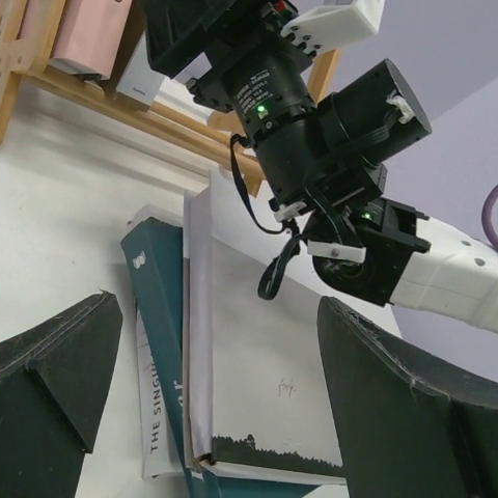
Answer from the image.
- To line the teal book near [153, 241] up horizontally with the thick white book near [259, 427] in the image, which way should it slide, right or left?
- Right.
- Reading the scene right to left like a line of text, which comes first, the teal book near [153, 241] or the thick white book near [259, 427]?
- The thick white book.
